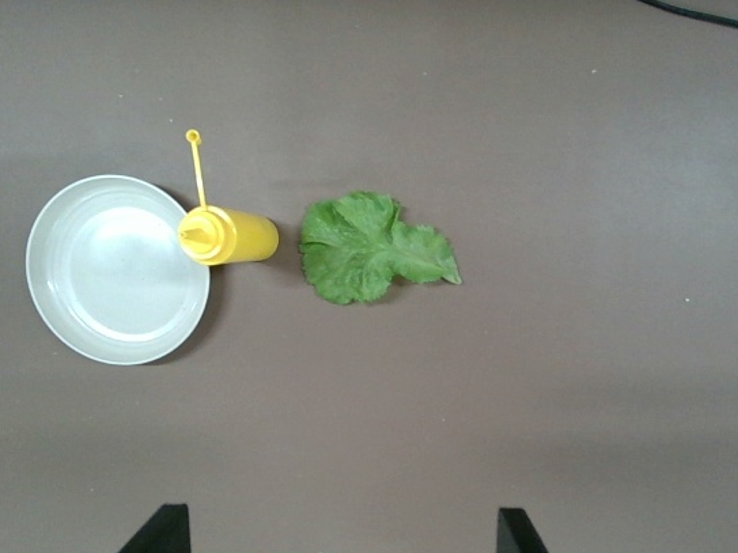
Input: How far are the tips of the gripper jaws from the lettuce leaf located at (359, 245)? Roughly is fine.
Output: 41 cm.
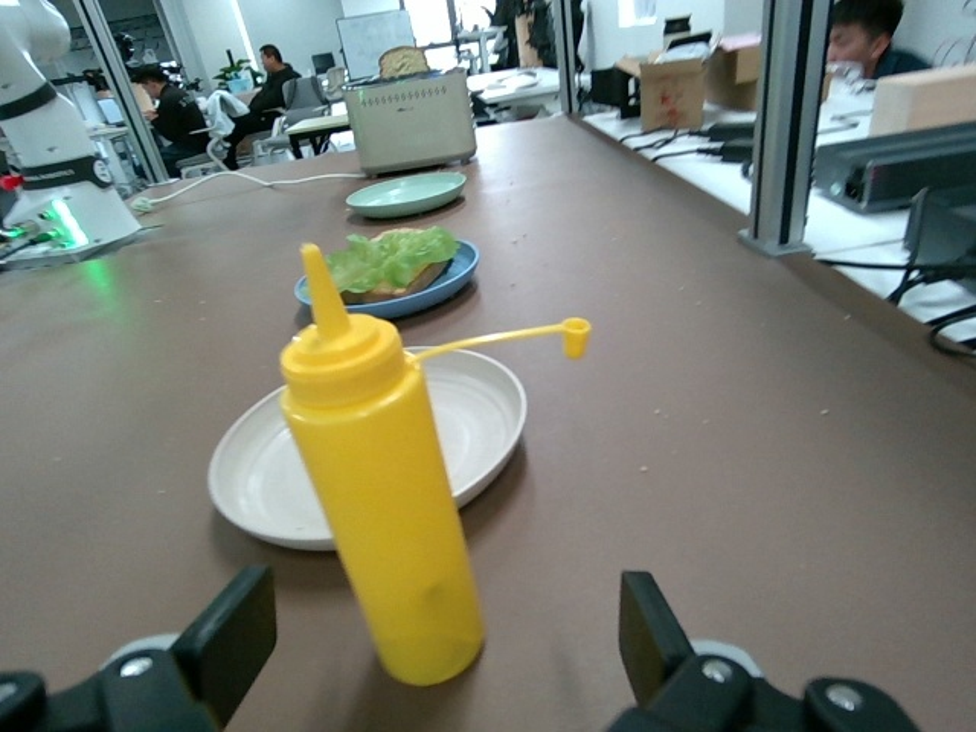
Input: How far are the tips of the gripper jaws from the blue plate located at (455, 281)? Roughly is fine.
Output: 44 cm.
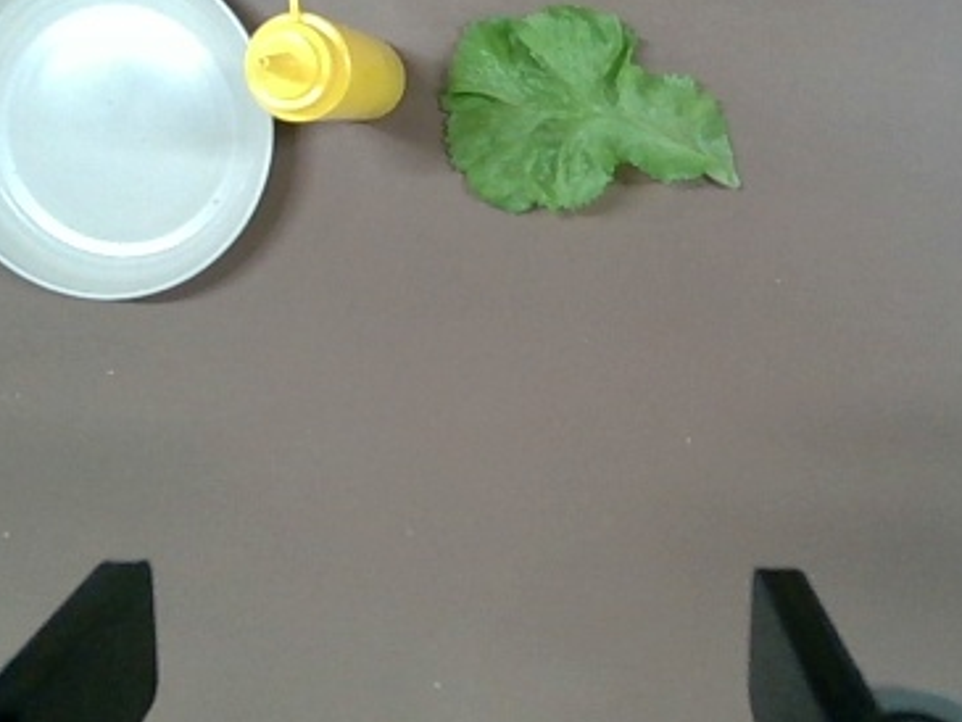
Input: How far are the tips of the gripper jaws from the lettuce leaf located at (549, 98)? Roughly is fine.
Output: 42 cm.
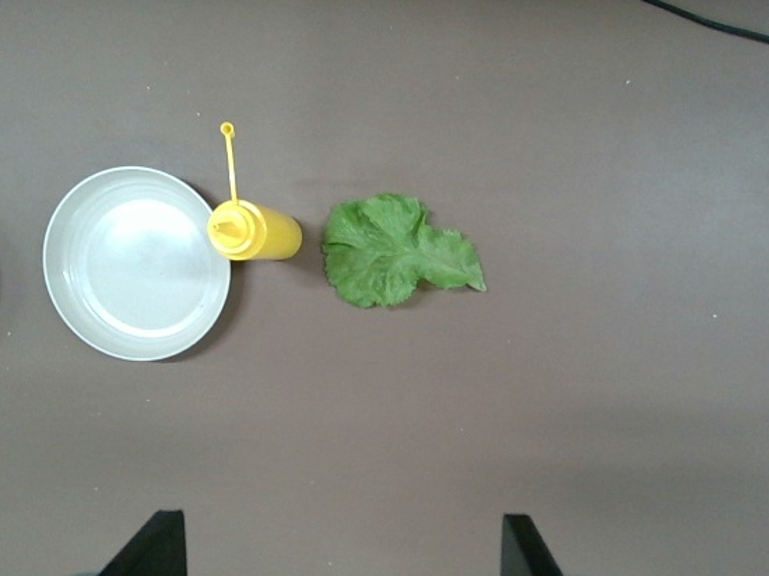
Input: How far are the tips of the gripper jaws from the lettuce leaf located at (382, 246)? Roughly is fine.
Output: 41 cm.
